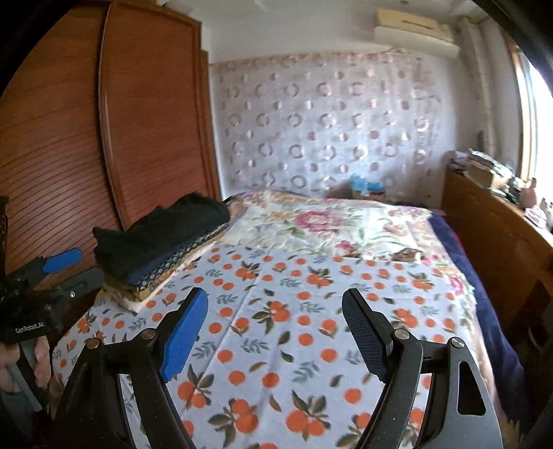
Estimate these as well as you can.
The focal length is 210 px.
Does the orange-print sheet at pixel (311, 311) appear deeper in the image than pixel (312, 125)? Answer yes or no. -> no
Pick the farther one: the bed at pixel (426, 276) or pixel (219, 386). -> the bed at pixel (426, 276)
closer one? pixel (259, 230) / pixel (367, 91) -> pixel (259, 230)
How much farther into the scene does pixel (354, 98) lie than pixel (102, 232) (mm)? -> 1204 millimetres
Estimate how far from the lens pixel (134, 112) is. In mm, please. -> 693 millimetres
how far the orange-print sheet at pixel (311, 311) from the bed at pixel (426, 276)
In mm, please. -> 228 millimetres
